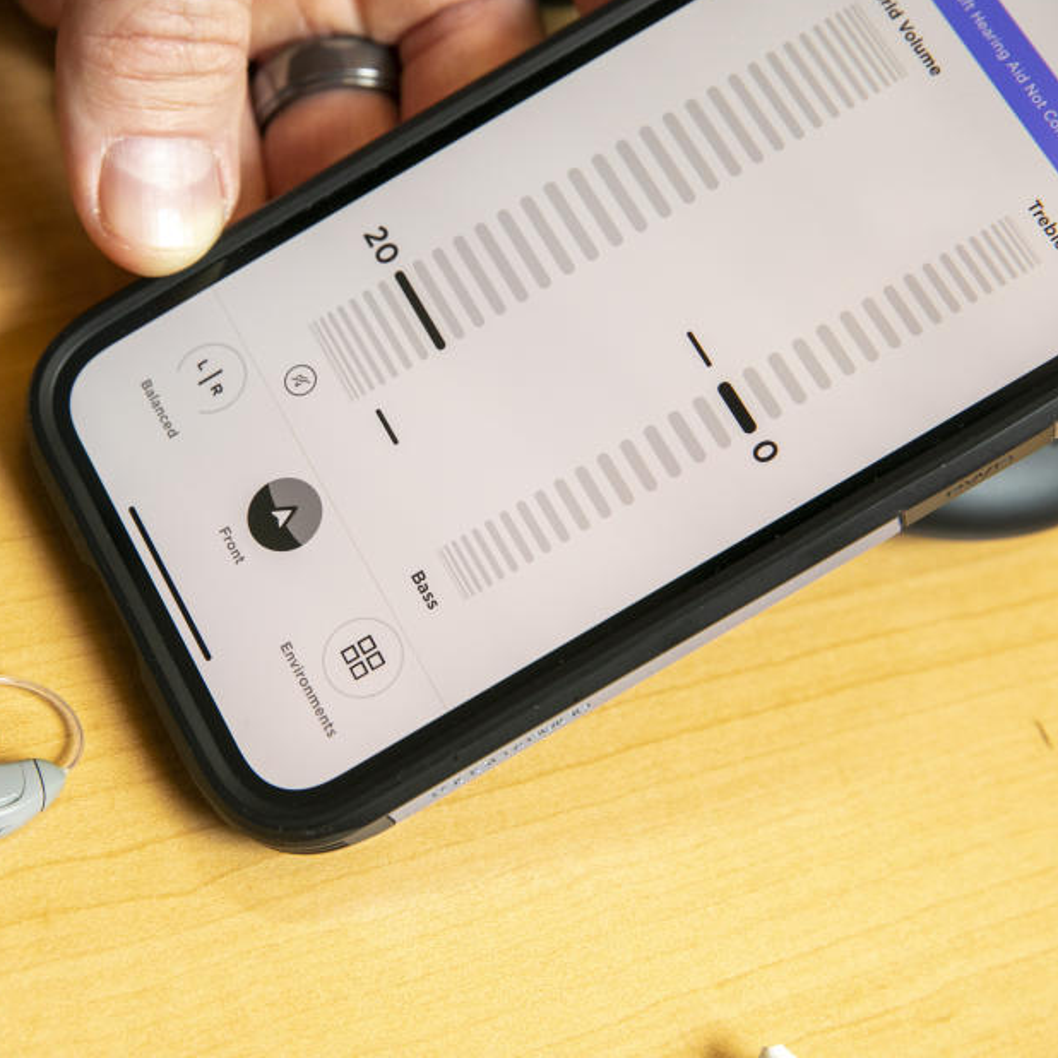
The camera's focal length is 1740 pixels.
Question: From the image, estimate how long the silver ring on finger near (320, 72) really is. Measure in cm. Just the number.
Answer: 2.0

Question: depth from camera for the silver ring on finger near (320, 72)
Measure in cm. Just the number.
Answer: 23.6

